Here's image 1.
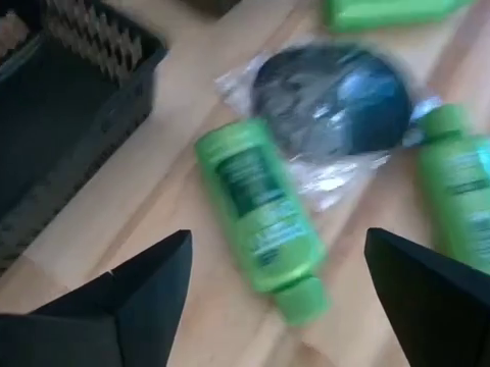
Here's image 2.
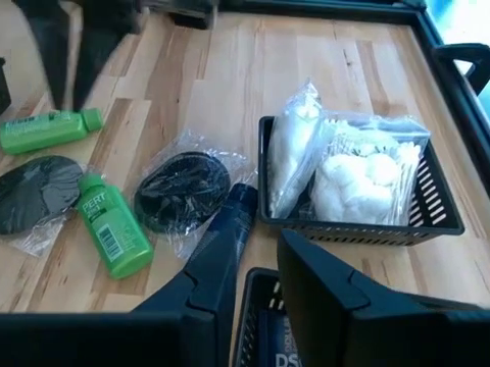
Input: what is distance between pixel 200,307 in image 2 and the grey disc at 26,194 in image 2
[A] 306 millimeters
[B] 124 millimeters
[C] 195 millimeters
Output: [A]
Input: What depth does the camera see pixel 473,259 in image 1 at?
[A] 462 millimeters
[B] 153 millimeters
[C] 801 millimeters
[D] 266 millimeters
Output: [B]
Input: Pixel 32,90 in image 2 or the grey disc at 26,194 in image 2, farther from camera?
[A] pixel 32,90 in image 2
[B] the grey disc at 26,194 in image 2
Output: [A]
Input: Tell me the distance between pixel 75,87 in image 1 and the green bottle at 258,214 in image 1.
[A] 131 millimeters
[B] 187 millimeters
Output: [A]
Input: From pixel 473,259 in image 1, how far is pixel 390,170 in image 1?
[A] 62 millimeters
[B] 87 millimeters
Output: [A]
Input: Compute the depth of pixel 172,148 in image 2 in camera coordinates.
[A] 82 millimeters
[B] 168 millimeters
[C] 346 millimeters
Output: [C]
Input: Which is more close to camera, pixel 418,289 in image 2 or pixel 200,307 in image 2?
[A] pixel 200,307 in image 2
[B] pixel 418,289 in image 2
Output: [A]
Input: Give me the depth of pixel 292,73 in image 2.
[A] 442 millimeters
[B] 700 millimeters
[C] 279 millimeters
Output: [A]
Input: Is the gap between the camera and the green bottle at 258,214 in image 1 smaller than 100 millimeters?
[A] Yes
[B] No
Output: [B]
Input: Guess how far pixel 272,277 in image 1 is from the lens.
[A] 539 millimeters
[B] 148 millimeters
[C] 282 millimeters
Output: [B]
